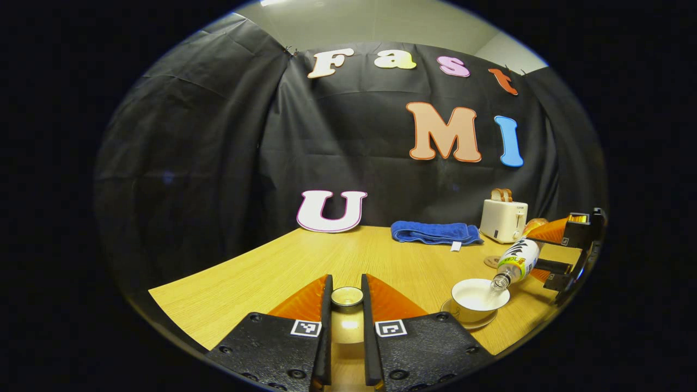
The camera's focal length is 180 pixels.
In terms of distance to the camera, which is greater: the surface at x=356, y=250 or the surface at x=371, y=81? -> the surface at x=371, y=81
In terms of distance to the camera, which is greater: the surface at x=358, y=111 or the surface at x=385, y=273? -> the surface at x=358, y=111
In terms of distance to the camera, which is greater: the surface at x=299, y=136 or the surface at x=233, y=114? -> the surface at x=299, y=136
The surface at x=220, y=259 — depth, in mm? -> about 529 mm
